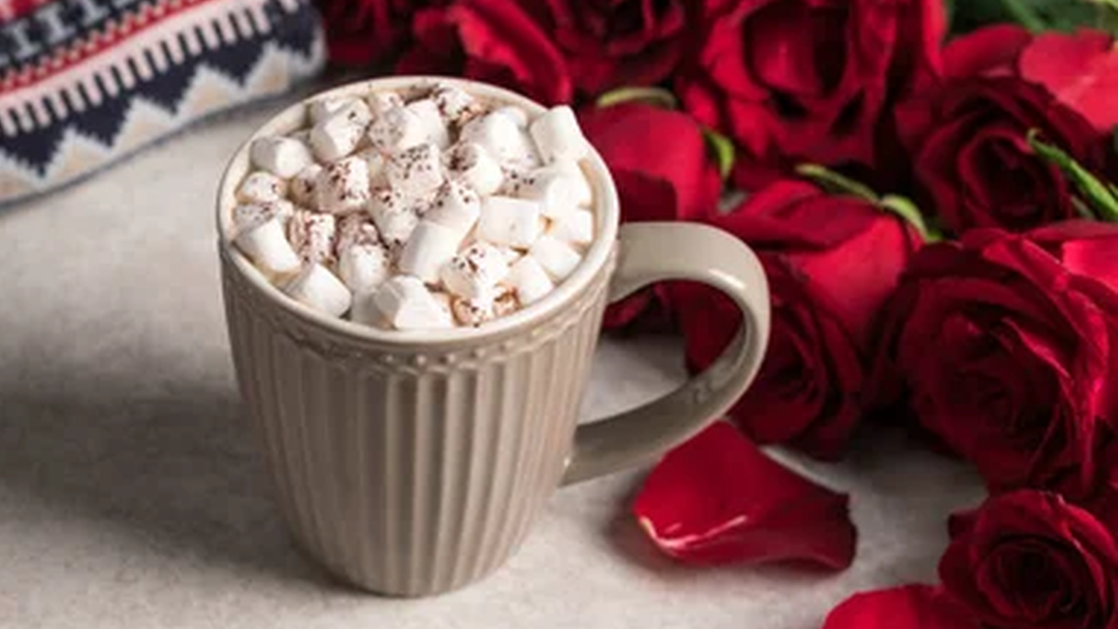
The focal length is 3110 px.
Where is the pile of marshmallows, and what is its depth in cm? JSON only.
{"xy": [417, 209], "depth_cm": 65.8}
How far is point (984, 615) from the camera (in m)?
0.69
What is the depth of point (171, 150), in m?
0.84
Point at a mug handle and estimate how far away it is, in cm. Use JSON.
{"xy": [703, 387], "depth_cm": 71.2}
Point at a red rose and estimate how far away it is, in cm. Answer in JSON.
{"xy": [809, 27], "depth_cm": 77.4}
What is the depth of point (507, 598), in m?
0.73
